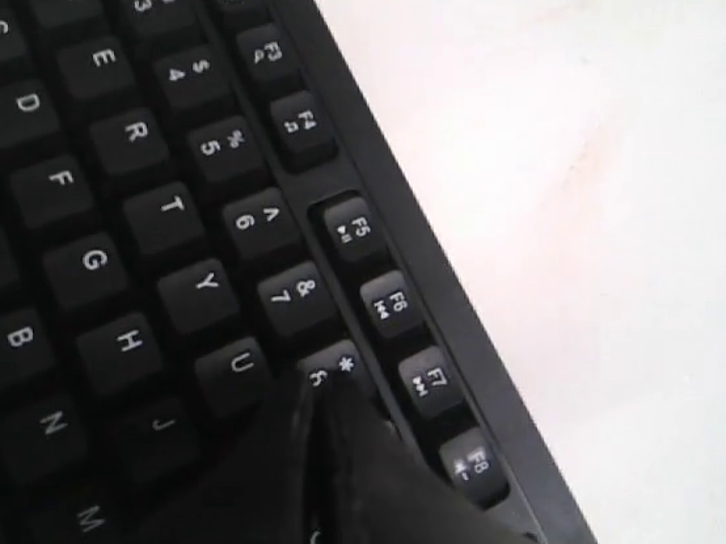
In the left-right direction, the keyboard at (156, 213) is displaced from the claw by 3.3 centimeters left.
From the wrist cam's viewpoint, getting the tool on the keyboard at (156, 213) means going up.
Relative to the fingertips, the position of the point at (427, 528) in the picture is lower.
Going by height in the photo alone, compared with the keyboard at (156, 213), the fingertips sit lower.
